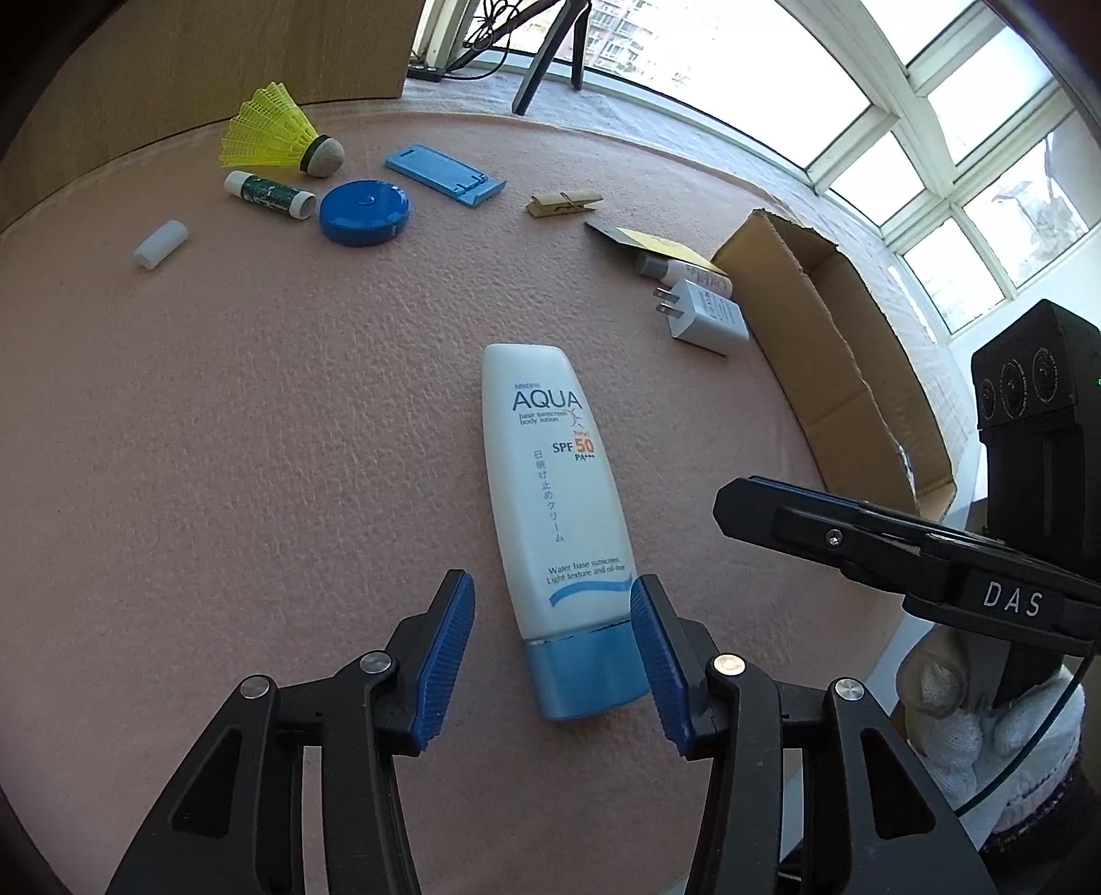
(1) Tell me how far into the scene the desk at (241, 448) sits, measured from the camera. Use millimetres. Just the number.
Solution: 127
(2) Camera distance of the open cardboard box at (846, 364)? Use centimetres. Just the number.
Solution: 21.1
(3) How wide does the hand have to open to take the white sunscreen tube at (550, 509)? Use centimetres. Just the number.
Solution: 4.5
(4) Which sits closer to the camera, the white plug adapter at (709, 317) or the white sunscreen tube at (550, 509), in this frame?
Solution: white sunscreen tube
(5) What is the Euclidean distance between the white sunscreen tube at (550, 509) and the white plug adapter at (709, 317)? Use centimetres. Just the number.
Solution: 15.9
